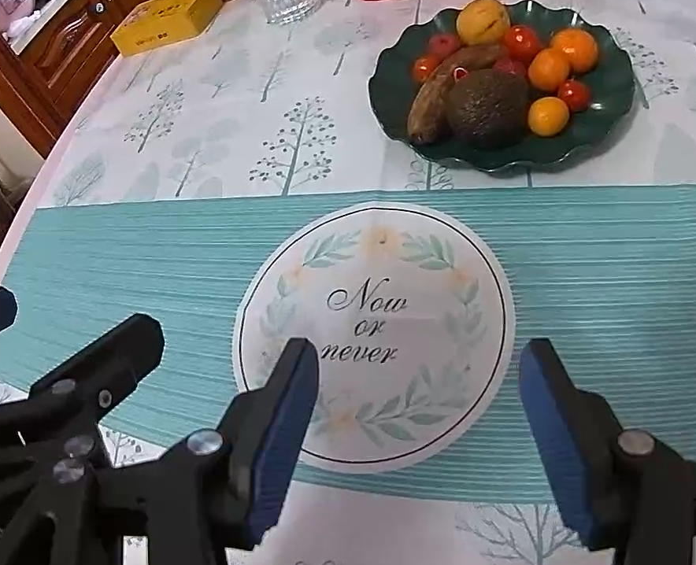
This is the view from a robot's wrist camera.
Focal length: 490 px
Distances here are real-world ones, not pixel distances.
Straight-line distance, point 20,58 to point 599,23?
154.2cm.
How far does point 599,23 lie from the point of view of this shot?
41.3cm.
Which of point 64,255 and point 616,307 is at the front, depth-wise?
Point 616,307.
